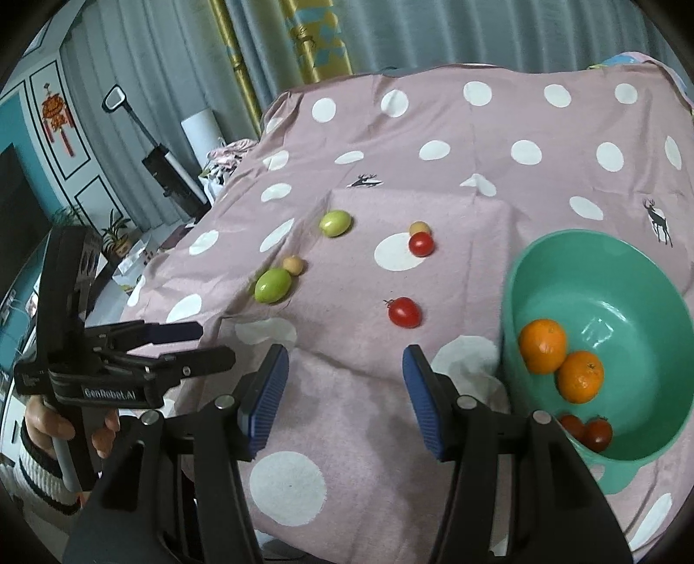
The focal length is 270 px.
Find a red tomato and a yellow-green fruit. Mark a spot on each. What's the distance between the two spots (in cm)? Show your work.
Red tomato: pixel (403, 312), depth ≈ 24.0 cm
Yellow-green fruit: pixel (336, 222), depth ≈ 36.6 cm
Gap in the image plane ≈ 13.0 cm
Depth gap = 36.6 − 24.0 = 12.6 cm
Total distance = √(gap in the image plane² + depth gap²) = √(13.0² + 12.6²) = 18.1 cm
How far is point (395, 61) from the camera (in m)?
0.735
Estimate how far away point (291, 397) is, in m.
0.208
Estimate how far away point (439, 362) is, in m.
0.203
